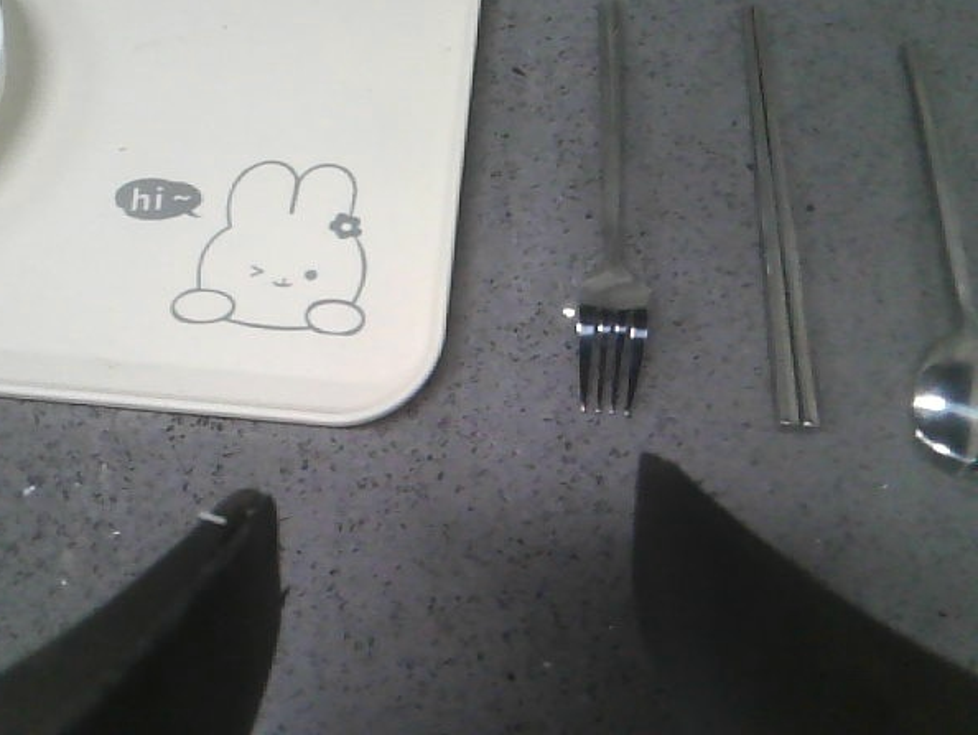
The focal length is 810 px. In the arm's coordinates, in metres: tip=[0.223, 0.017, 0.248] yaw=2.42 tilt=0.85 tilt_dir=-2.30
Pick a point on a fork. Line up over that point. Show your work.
Fork: pixel (613, 299)
Spot straight below the gripper: (465, 651)
Gap right in the picture: about 0.055 m
Gap up in the picture: about 0.114 m
Picture right, in the arm's axes = (cos(yaw), sin(yaw)) = (cos(2.42), sin(2.42)) = (-0.751, 0.661)
Picture up, in the arm's axes = (-sin(yaw), cos(yaw)) = (-0.661, -0.751)
Move = gap right * picture right + gap up * picture up = 0.055 * (-0.751, 0.661) + 0.114 * (-0.661, -0.751) = (-0.117, -0.049) m
Target = tip + move = (0.223, 0.017) + (-0.117, -0.049) = (0.106, -0.032) m
Length of the move = sqrt((-0.117)^2 + (-0.049)^2) = 0.127 m
Lined up before moving (within 0.02 m)? 0.127 >= 0.02, so no
